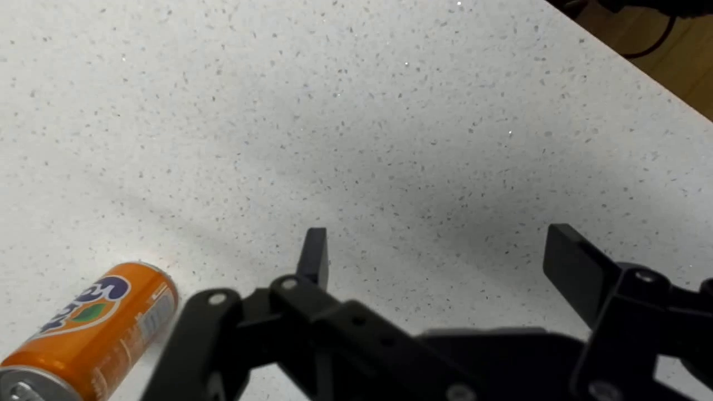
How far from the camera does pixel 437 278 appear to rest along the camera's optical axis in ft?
0.95

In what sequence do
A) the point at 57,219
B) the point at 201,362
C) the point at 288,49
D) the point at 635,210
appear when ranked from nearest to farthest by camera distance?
the point at 201,362
the point at 288,49
the point at 635,210
the point at 57,219

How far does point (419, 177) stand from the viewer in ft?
0.86

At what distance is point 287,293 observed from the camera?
0.11m

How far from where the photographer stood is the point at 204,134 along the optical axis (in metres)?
0.26

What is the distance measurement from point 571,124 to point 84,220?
1.096 feet

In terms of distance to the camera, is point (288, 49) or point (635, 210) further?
point (635, 210)

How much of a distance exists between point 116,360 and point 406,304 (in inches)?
7.45

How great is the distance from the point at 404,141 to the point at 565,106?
9.6 cm

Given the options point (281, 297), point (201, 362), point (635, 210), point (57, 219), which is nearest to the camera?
point (201, 362)

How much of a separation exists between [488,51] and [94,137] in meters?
0.25

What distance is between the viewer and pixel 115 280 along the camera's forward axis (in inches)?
10.89

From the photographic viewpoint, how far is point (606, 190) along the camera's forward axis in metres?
0.26

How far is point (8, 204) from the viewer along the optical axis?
0.29 metres

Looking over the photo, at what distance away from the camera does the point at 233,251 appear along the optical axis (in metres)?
0.29

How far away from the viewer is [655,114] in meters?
0.24

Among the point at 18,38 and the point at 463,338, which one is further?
the point at 18,38

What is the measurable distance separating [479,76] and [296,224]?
5.98 inches

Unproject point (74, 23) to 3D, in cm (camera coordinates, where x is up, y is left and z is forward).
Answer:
(10.2, 17.0, 24.2)

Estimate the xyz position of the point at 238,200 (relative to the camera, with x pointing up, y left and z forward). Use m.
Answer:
(-0.003, 0.084, 0.278)

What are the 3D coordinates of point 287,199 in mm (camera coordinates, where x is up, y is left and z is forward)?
(-2, 49, 275)

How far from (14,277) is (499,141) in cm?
37.2

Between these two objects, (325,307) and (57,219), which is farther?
(57,219)
